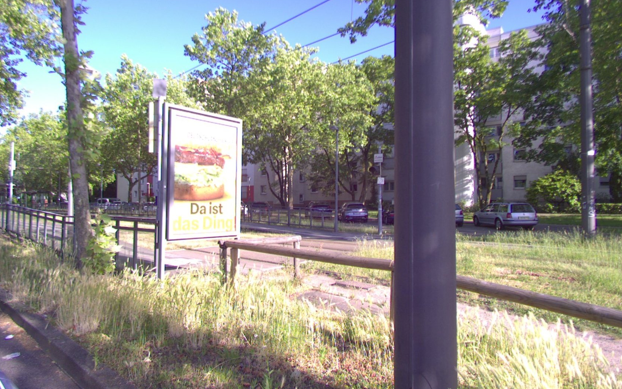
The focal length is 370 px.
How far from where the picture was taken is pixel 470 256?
9.39 m

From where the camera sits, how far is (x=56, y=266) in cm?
737

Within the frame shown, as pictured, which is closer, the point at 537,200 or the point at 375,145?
the point at 537,200

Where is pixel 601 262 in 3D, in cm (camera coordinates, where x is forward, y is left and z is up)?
(649, -484, -110)

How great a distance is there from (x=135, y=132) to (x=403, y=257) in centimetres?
3416

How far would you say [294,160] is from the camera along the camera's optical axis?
1457 inches

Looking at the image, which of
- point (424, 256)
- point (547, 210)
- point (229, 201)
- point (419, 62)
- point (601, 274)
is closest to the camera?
point (419, 62)

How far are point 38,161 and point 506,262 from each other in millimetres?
56578

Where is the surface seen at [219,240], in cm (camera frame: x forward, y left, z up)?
(481, 120, -59)

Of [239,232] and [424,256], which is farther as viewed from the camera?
[424,256]

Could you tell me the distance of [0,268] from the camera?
6508mm

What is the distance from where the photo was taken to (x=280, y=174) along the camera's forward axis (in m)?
51.0

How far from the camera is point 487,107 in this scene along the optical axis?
2962cm

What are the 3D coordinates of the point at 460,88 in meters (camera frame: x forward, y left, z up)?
(2.00, -0.78, 0.54)

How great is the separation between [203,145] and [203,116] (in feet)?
1.41

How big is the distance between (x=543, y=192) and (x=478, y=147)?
21.5 ft

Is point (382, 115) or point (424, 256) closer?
point (424, 256)

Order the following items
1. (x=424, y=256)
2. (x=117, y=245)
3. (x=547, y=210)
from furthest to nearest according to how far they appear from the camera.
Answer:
(x=547, y=210)
(x=424, y=256)
(x=117, y=245)

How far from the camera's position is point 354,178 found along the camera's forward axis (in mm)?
46059

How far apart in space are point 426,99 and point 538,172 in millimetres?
42479

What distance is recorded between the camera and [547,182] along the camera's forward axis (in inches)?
1325

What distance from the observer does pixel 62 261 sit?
7.37 meters

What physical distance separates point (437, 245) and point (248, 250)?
5.59m
